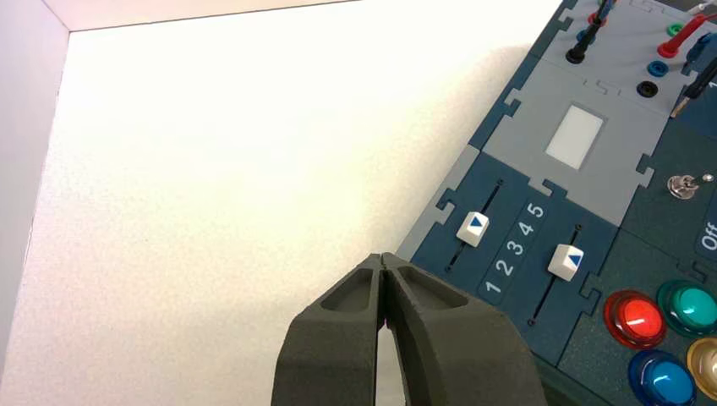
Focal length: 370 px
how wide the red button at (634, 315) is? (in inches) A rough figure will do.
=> 1 in, roughly.
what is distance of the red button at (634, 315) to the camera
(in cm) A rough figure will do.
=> Looks like 20 cm.
